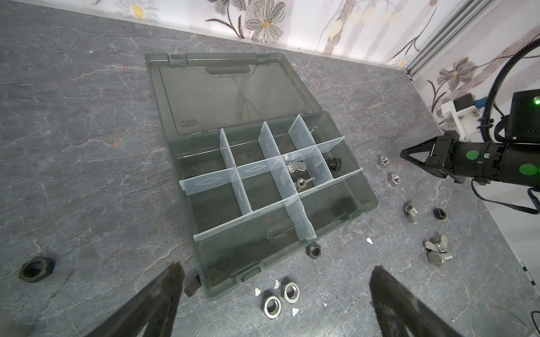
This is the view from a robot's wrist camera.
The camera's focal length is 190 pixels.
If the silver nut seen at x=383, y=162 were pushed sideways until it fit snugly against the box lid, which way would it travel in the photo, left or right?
Left
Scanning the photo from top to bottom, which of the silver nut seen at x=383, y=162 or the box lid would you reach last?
The silver nut
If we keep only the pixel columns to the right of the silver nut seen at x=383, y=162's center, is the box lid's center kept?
No
